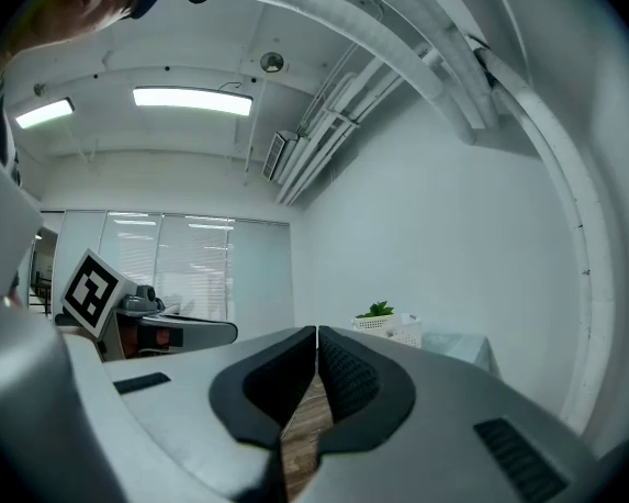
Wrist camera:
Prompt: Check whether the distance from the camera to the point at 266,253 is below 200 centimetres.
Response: No

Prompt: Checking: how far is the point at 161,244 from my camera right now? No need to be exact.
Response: I'd estimate 204 centimetres.

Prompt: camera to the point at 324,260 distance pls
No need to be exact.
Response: 244 centimetres, roughly.

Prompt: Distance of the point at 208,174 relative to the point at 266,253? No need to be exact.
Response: The distance is about 179 centimetres.

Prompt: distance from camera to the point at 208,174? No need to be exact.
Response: 249 centimetres or so.

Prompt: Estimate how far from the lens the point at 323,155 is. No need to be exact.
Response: It's 187 centimetres away.

